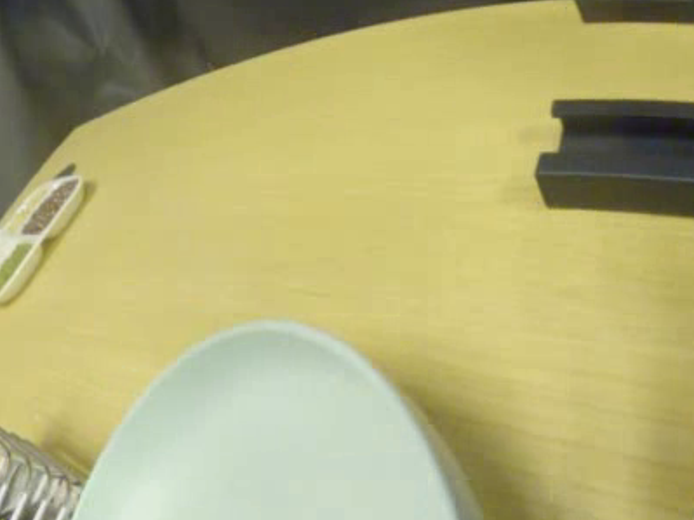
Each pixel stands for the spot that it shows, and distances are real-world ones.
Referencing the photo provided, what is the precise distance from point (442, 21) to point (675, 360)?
1.198 ft

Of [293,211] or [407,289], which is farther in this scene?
[293,211]

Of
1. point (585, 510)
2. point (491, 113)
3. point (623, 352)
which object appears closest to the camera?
point (585, 510)

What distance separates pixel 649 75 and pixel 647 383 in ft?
0.67

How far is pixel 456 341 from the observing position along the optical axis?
8.07 inches

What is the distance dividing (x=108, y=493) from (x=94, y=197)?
0.40m

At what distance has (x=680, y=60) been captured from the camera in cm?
26.1

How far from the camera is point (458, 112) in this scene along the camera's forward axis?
0.31m

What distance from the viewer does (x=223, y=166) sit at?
0.41 m

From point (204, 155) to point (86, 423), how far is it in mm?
253

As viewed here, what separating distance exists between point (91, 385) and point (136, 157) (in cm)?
29.6

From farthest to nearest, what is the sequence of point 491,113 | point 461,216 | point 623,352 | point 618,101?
point 491,113 > point 461,216 > point 618,101 > point 623,352

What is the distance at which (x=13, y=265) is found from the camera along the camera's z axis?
1.629 ft

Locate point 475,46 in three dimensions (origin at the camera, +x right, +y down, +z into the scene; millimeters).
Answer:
(86, -175, 364)

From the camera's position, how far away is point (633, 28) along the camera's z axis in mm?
301

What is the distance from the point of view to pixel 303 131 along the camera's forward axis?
1.265 feet

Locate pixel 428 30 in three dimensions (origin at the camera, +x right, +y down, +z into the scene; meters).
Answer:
(0.063, -0.213, 0.416)

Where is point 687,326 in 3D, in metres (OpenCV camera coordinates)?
(0.113, 0.018, 0.164)

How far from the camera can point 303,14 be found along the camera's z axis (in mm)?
1045

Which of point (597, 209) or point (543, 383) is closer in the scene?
point (543, 383)

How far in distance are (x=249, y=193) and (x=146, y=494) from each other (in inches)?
9.00

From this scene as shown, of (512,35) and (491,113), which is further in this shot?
(512,35)

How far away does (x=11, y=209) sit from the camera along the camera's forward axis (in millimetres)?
736
